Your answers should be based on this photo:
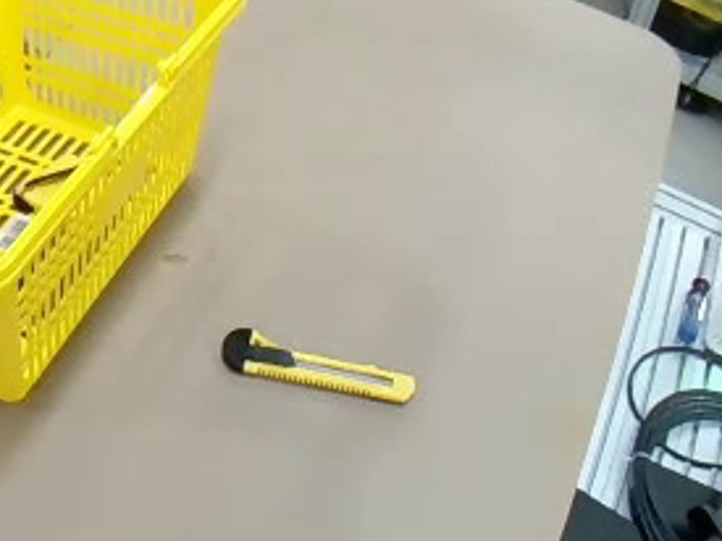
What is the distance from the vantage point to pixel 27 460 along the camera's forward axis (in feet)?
2.033

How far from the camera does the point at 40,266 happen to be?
1.821 feet

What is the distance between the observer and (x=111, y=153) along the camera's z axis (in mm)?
567

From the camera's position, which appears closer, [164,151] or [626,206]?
[164,151]

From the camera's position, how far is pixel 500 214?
844mm

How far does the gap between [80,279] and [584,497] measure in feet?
1.573

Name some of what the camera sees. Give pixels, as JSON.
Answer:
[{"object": "basket", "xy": [116, 195]}]

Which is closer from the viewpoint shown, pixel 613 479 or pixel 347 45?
pixel 613 479

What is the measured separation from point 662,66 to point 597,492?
1.642 feet

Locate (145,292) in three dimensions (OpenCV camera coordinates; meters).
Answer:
(-0.167, 0.016, 0.728)

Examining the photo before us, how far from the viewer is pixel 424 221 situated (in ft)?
2.695

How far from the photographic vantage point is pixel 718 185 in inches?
91.19

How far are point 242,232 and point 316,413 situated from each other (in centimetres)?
18.0

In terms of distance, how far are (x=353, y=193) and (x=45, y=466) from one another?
1.176ft

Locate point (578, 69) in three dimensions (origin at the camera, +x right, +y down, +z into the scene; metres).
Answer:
(0.240, -0.222, 1.013)

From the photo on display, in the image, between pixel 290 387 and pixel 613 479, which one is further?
pixel 613 479

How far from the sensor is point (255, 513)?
624 millimetres

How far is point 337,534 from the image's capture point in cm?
62.4
